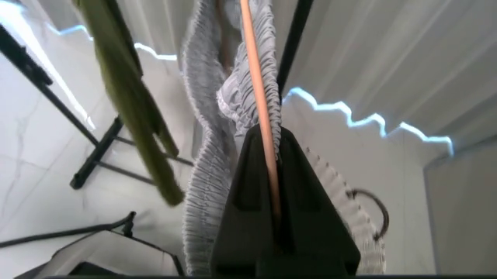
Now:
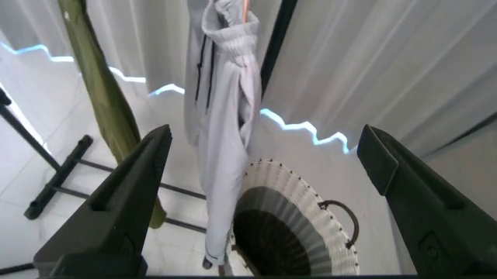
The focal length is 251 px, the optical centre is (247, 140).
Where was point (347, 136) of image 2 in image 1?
[385, 119]
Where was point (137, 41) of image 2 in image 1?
[167, 18]
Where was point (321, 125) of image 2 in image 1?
[356, 107]
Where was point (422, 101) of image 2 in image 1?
[480, 80]
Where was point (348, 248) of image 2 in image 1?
[375, 240]
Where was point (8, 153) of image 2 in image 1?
[55, 129]
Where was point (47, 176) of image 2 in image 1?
[88, 150]
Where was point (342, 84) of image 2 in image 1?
[383, 61]
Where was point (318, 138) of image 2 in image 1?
[353, 120]
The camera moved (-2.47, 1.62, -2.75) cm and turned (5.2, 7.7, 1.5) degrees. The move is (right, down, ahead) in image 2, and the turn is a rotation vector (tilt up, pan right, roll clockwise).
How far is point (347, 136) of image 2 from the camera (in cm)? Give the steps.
In image 1: (385, 119)
Lens distortion: small
Corrected for the turn = (385, 119) rotated by (-5.2, -7.7, -1.5) degrees = (343, 139)
Shift in x = 343 − 347 = -4 px, too small to triangulate
Estimated depth ≈ 148.3 cm
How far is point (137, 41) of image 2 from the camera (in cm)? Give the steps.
In image 1: (167, 18)
Lens distortion: small
Corrected for the turn = (167, 18) rotated by (-5.2, -7.7, -1.5) degrees = (129, 42)
Shift in x = 129 − 137 = -8 px, too small to triangulate
Estimated depth ≈ 119.3 cm
